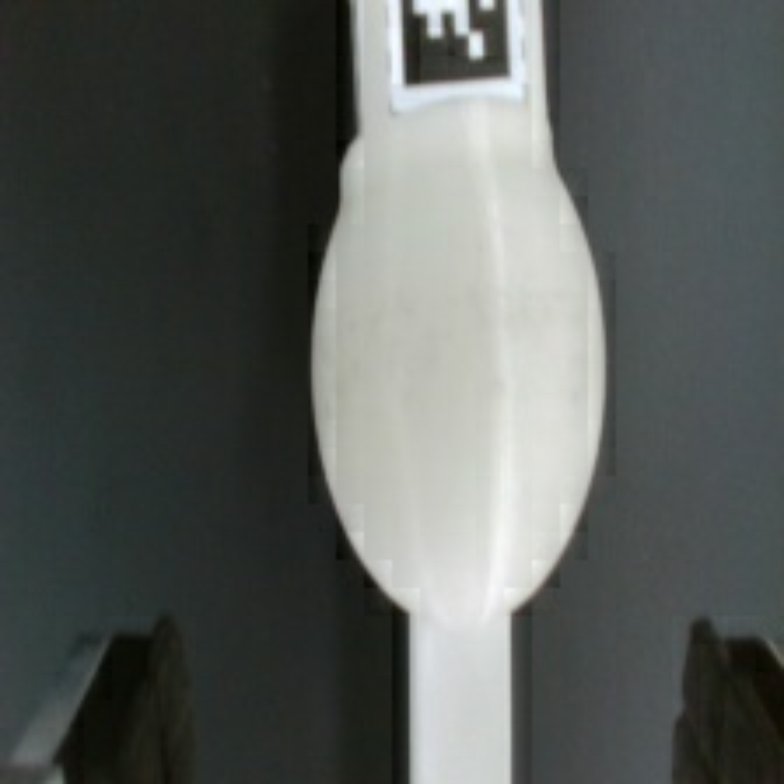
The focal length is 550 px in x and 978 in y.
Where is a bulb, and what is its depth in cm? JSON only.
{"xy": [456, 386], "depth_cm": 9.1}
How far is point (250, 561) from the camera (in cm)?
14.9
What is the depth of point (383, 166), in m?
0.100
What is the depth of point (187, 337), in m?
0.145
